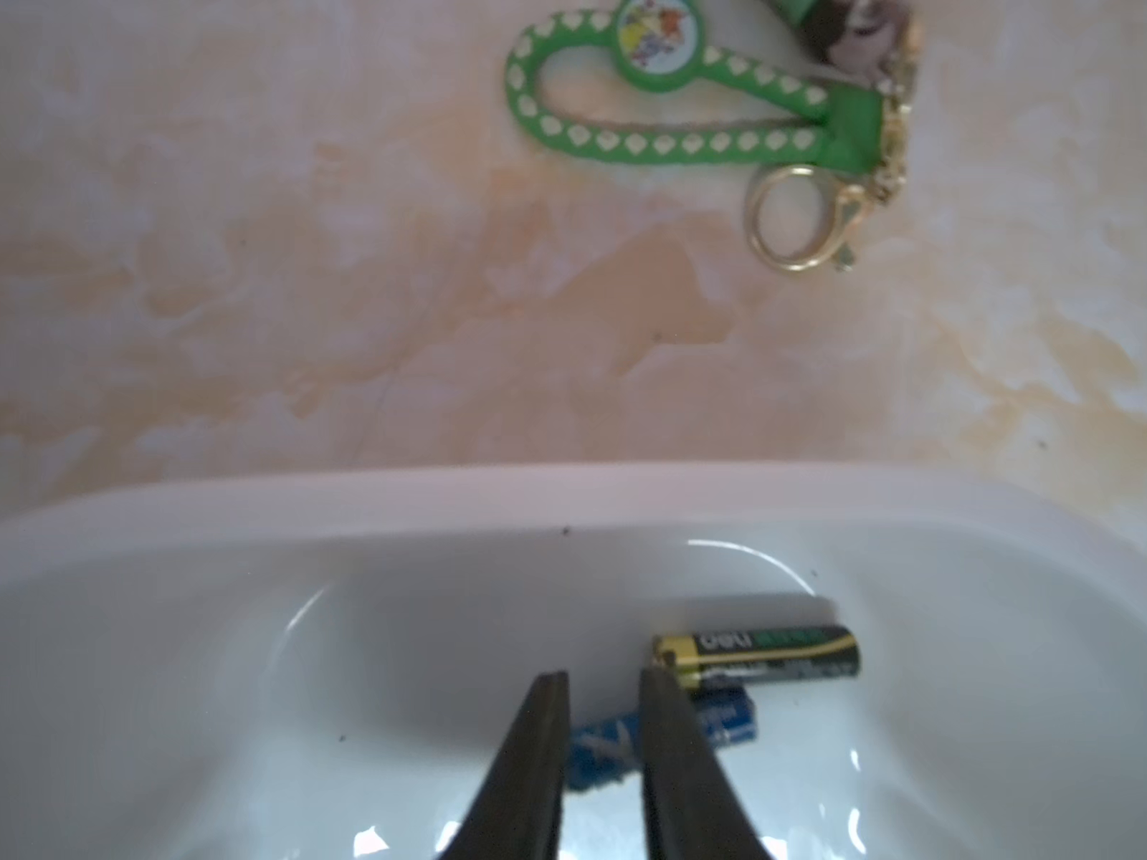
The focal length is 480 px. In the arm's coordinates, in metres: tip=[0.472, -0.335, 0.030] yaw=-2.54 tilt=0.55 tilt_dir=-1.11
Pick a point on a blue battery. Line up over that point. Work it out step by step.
Blue battery: at (604, 744)
Going straight down, the gripper lands at: (594, 674)
Gap right in the image: about 0.002 m
Gap up in the image: about -0.011 m
Image right, in the arm's axes = (cos(yaw), sin(yaw)) = (cos(-2.54), sin(-2.54)) = (-0.824, -0.566)
Image up, in the arm's axes = (-sin(yaw), cos(yaw)) = (0.566, -0.824)
Move = gap right * image right + gap up * image up = 0.002 * (-0.824, -0.566) + (-0.011) * (0.566, -0.824) = (-0.008, 0.008) m
Goal = tip + move = (0.472, -0.335) + (-0.008, 0.008) = (0.464, -0.327) m
Length of the move = sqrt((-0.008)^2 + 0.008^2) = 0.011 m
Lined up to begin with (within 0.02 m)? 0.011 < 0.02, so yes
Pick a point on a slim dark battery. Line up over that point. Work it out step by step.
Slim dark battery: at (729, 658)
Going straight down, the gripper lands at: (594, 674)
Gap right in the image: about 0.029 m
Gap up in the image: about 0.005 m
Image right, in the arm's axes = (cos(yaw), sin(yaw)) = (cos(-2.54), sin(-2.54)) = (-0.824, -0.566)
Image up, in the arm's axes = (-sin(yaw), cos(yaw)) = (0.566, -0.824)
Move = gap right * image right + gap up * image up = 0.029 * (-0.824, -0.566) + 0.005 * (0.566, -0.824) = (-0.021, -0.021) m
Goal = tip + move = (0.472, -0.335) + (-0.021, -0.021) = (0.451, -0.356) m
Length of the move = sqrt((-0.021)^2 + (-0.021)^2) = 0.030 m
Lined up to begin with (within 0.02 m)? 0.030 >= 0.02, so no
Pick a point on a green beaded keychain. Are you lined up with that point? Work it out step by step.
Green beaded keychain: at (844, 145)
Going straight down, the gripper lands at: (594, 674)
Gap right in the image: about 0.058 m
Gap up in the image: about 0.113 m
Image right, in the arm's axes = (cos(yaw), sin(yaw)) = (cos(-2.54), sin(-2.54)) = (-0.824, -0.566)
Image up, in the arm's axes = (-sin(yaw), cos(yaw)) = (0.566, -0.824)
Move = gap right * image right + gap up * image up = 0.058 * (-0.824, -0.566) + 0.113 * (0.566, -0.824) = (0.016, -0.126) m
Goal = tip + move = (0.472, -0.335) + (0.016, -0.126) = (0.488, -0.461) m
Length of the move = sqrt(0.016^2 + (-0.126)^2) = 0.127 m
Lined up (within 0.02 m)? 0.127 >= 0.02, so no
